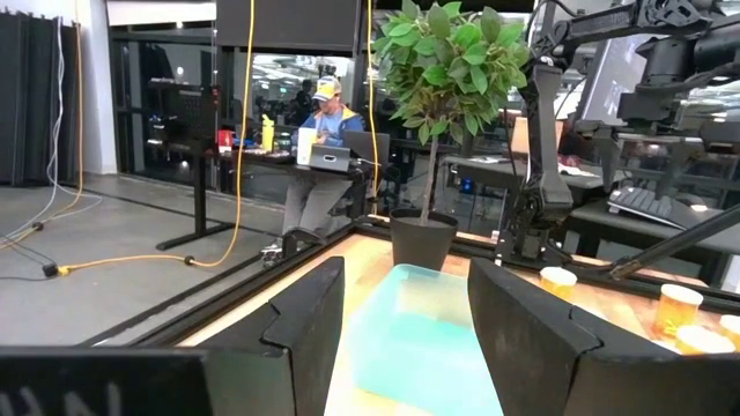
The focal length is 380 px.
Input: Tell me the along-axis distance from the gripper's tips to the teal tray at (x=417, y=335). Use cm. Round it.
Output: 28 cm
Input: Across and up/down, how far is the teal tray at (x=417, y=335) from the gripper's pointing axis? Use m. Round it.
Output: 0.04 m right / 0.24 m down
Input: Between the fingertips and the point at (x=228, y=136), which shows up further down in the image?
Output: the fingertips
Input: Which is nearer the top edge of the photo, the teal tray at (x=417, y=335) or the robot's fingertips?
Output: the robot's fingertips
